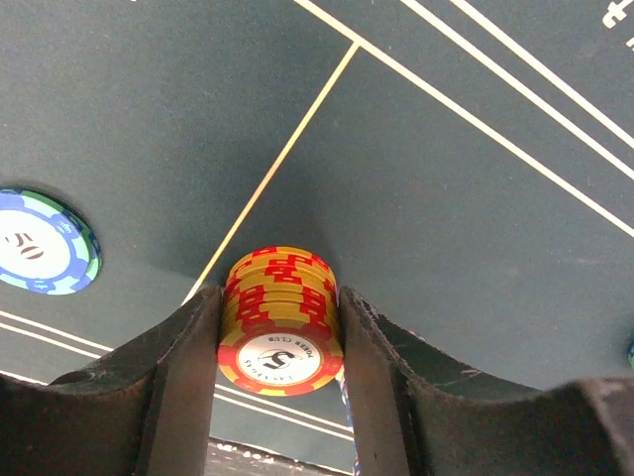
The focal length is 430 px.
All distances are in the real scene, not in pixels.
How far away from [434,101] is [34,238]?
12.7 centimetres

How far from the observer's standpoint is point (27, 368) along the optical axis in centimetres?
17.9

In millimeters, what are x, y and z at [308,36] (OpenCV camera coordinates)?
(-2, -50, 106)

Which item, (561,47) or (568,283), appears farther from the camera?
(568,283)

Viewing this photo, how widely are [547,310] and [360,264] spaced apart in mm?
79

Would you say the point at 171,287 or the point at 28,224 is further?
the point at 171,287

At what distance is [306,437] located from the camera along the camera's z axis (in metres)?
0.225

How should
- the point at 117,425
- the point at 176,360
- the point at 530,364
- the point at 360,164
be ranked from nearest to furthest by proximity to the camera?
the point at 117,425
the point at 176,360
the point at 360,164
the point at 530,364

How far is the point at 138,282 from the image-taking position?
0.498ft

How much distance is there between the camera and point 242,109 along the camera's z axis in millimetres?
116

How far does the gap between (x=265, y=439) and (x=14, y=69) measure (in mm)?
199

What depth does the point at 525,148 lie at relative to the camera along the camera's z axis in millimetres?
129

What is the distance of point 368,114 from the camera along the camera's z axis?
0.393 feet

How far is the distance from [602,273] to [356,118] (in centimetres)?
11.1

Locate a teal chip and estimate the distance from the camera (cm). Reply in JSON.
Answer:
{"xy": [29, 241], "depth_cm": 12.9}

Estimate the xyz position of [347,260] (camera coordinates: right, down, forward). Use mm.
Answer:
(10, 8, 151)

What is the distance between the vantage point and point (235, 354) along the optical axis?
132 millimetres

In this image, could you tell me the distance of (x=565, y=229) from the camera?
148 millimetres
